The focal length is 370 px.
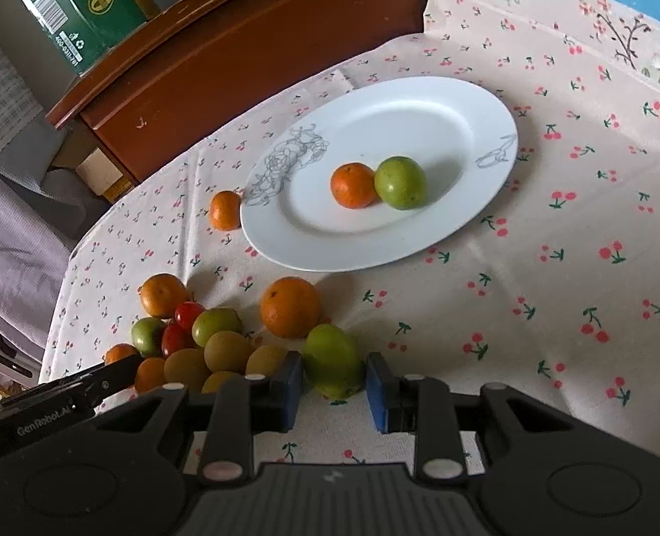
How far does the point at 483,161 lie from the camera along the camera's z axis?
20.0 cm

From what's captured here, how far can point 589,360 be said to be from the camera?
12.3 centimetres

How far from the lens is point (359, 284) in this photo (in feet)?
0.657

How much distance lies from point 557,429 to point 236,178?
0.321m

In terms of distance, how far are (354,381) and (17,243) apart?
2.140 ft

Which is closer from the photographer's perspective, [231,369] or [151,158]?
[231,369]

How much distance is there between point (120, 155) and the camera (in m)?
0.408

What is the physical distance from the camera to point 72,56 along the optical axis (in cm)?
29.5

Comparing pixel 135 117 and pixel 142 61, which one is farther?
pixel 135 117

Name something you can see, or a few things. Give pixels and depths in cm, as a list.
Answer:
- white plate (437, 102): 26.0 cm
- green fruit (331, 360): 13.9 cm
- green carton (81, 1): 25.0 cm

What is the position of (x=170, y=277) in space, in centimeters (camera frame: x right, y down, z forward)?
(-11.4, 0.7, 25.0)

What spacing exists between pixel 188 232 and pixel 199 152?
0.141 m

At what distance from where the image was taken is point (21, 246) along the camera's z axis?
485mm

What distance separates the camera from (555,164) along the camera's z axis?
188mm

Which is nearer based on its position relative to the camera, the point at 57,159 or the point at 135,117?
the point at 135,117

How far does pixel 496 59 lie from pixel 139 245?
389 millimetres

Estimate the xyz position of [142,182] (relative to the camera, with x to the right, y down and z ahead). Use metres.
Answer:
(-0.250, -0.115, 0.447)

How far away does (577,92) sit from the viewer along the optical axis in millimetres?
205
